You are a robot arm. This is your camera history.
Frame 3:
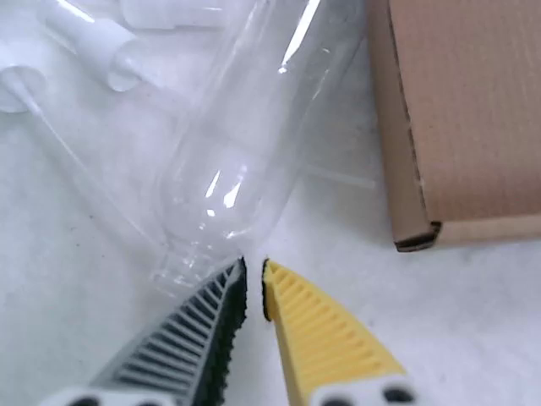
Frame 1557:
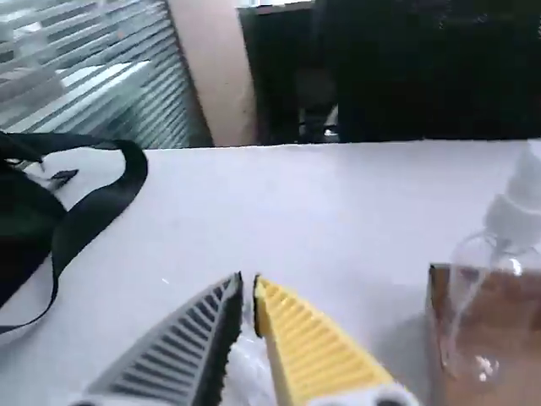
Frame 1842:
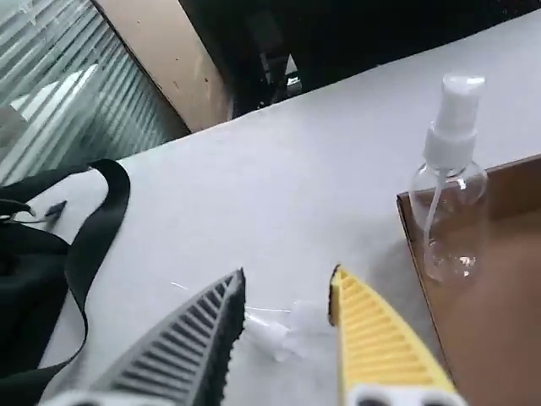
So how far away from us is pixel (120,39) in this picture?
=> 92.1cm
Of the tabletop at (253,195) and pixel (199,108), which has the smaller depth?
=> the tabletop at (253,195)
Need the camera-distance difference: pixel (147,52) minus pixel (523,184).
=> 74.7cm
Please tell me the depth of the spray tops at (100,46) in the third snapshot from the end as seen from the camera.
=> 15.3cm
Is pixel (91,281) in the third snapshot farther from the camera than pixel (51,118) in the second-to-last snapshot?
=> nope
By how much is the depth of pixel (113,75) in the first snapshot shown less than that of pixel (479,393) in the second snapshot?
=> 6.5cm
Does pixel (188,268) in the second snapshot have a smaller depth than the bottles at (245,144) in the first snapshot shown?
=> nope
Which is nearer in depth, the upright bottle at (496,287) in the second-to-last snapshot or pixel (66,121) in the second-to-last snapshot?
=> the upright bottle at (496,287) in the second-to-last snapshot
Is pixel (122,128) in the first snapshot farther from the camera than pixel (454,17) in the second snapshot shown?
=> nope
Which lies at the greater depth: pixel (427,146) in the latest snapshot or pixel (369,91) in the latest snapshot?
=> pixel (369,91) in the latest snapshot
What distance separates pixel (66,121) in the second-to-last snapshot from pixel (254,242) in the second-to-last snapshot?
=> 49.5cm
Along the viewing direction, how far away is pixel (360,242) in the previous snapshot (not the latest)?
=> 33.5cm
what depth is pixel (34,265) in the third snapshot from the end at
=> 15.4cm
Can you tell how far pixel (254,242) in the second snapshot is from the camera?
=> 35.7cm
